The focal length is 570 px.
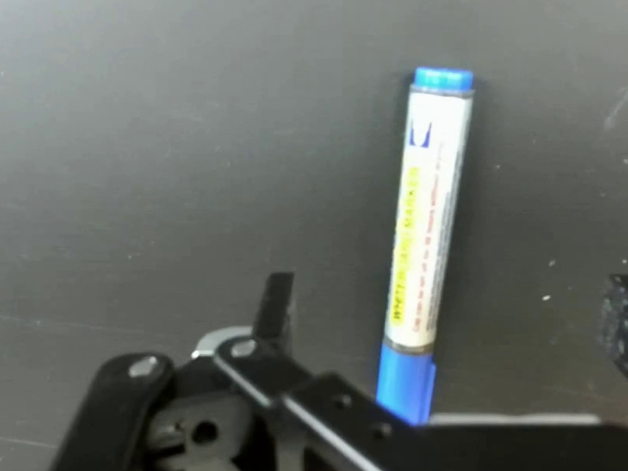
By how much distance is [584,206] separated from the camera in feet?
0.603

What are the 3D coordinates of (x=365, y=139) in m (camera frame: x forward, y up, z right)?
(0.185, 0.032, 0.017)

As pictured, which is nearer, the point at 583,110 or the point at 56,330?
the point at 583,110

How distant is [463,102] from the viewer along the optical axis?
6.34 inches

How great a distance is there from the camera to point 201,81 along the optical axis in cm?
18.5

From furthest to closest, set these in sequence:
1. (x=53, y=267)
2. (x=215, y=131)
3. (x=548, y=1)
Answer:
(x=53, y=267) → (x=215, y=131) → (x=548, y=1)

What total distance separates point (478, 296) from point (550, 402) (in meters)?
0.053

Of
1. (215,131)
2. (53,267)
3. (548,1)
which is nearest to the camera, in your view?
(548,1)

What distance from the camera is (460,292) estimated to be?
0.656 feet

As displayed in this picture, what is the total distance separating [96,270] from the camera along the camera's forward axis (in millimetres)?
214

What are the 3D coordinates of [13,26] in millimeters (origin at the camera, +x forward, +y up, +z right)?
(187, 67, -95)

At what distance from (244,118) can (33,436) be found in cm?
16.5

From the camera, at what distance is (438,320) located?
20.5cm

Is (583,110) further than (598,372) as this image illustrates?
No

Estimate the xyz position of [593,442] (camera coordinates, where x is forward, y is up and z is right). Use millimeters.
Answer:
(89, -33, 45)

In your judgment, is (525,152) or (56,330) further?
(56,330)

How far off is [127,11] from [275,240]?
8.7 centimetres

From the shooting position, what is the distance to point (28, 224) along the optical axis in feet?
0.693

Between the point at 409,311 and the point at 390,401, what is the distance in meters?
0.037

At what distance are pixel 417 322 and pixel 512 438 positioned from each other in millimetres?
96

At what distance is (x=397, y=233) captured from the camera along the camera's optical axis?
18.1 centimetres

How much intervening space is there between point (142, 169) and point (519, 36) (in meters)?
0.130

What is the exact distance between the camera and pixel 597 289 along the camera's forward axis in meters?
0.193
